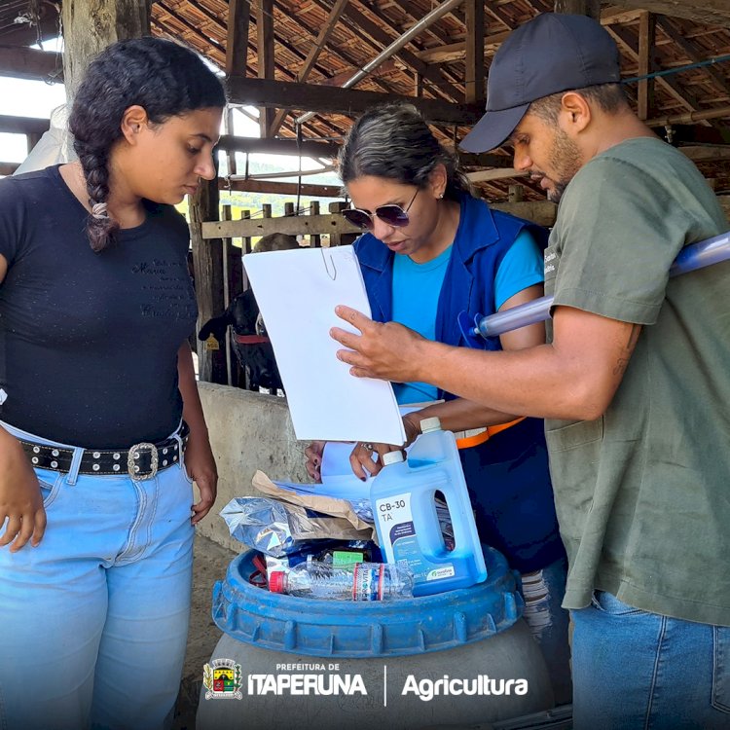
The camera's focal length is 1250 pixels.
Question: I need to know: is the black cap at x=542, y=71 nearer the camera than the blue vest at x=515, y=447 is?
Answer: yep

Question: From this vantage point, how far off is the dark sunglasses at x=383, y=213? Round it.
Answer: Depth: 206cm.

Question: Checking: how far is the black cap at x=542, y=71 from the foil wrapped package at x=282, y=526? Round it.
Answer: Looks like 78cm.

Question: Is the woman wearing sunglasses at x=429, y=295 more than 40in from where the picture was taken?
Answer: yep

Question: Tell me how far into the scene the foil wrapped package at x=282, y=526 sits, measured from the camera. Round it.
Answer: It's 192cm away.

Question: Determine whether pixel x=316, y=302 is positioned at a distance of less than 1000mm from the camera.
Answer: nope

